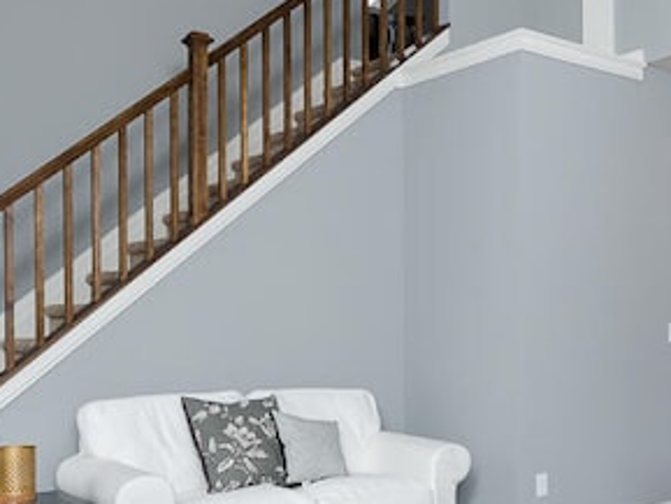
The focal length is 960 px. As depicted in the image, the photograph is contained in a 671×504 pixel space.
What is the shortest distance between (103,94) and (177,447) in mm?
2574

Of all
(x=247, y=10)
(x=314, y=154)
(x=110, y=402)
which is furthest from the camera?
(x=247, y=10)

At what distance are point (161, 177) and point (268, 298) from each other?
1548 mm

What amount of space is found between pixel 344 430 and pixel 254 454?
2.13 ft

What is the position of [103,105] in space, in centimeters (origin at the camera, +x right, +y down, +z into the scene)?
(-139, -88, 628)

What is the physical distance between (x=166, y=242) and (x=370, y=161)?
1.29 meters

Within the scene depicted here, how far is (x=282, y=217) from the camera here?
537 centimetres

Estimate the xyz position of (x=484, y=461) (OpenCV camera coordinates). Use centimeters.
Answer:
(79, 112, 505)

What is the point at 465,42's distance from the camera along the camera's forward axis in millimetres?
5992

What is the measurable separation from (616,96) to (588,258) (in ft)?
3.13

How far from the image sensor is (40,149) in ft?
19.8

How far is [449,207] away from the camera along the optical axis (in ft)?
17.7

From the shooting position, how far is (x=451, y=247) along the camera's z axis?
17.6 ft

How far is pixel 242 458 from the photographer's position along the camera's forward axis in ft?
14.8

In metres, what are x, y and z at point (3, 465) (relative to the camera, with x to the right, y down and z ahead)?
(-1.26, 0.83, 3.89)

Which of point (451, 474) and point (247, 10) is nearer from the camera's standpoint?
point (451, 474)

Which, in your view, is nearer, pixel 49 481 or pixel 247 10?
pixel 49 481

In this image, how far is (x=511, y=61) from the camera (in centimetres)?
501

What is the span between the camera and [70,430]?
4737 mm

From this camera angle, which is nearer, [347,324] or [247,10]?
[347,324]

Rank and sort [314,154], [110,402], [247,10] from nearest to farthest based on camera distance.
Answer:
[110,402] < [314,154] < [247,10]

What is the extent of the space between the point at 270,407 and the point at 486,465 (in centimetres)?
120

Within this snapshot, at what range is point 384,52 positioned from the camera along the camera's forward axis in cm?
596
